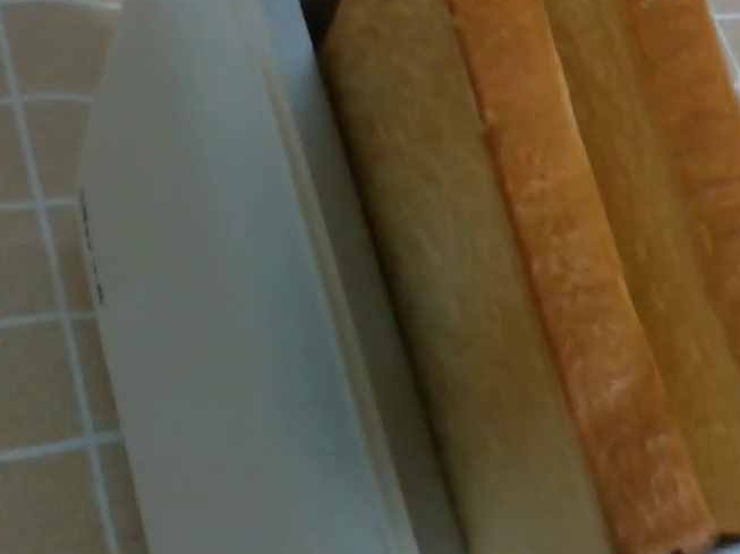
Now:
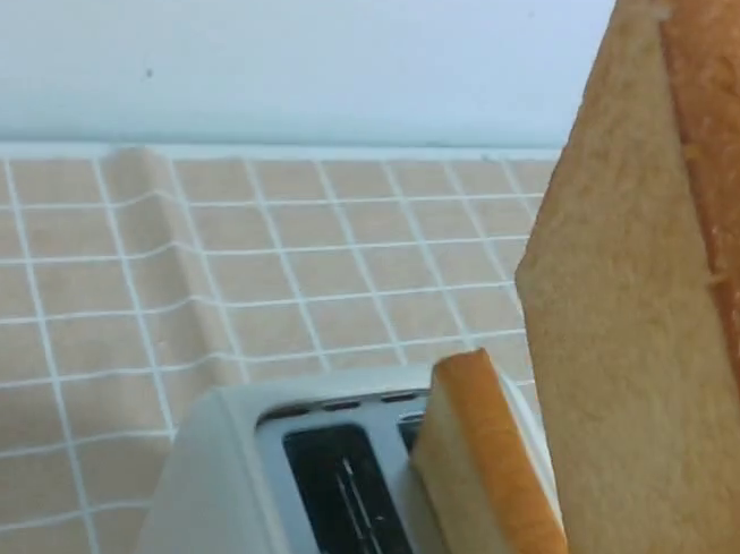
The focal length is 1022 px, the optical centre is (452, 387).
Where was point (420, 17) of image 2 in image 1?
out of view
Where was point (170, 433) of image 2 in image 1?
[137, 9]
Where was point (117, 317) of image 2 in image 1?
out of view
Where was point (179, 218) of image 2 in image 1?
out of view
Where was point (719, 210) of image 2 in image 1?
moved
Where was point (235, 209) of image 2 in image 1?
out of view
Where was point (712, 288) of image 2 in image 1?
moved
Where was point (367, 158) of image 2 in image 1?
out of view
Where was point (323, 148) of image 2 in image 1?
out of view
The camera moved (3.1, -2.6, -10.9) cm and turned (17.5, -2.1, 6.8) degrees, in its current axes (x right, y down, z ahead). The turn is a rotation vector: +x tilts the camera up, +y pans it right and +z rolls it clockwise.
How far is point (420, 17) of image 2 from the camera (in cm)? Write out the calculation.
Same point in image 1: out of view, so can't triangulate
Depth by eye ≈ 61.2 cm
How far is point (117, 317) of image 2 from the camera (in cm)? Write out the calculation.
Same point in image 1: out of view, so can't triangulate
Depth by eye ≈ 50.8 cm
